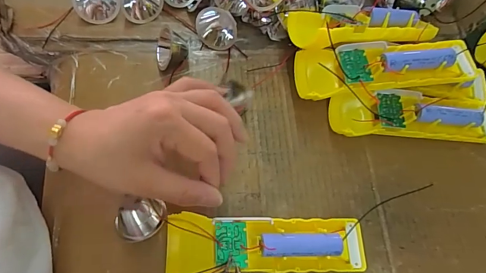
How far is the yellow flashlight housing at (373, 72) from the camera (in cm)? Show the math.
Edges: (294, 77), (473, 59)
Physical size ~ 16.1 cm
Size in pixels = sqrt((473 - 294)**2 + (77 - 59)**2) = 180 px
Focal length ~ 340 px
Depth = focal length * physical size / size in pixels = 340 * 16.1 / 180 = 30.4 cm
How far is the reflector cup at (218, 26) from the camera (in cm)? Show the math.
Edges: (216, 7), (216, 50)
Physical size ~ 4.4 cm
Size in pixels = 50 - 7 = 43 px
Depth = focal length * physical size / size in pixels = 340 * 4.4 / 43 = 34.8 cm
